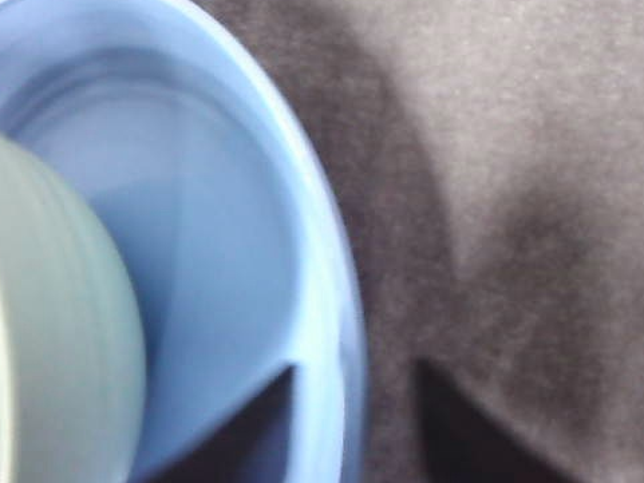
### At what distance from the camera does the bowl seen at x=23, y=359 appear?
4.3 inches.

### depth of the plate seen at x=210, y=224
6.4 inches.

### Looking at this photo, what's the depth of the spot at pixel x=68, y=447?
4.6 inches.

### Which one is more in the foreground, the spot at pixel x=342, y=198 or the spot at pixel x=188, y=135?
The spot at pixel x=342, y=198.

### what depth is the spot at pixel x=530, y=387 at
4.7 inches.

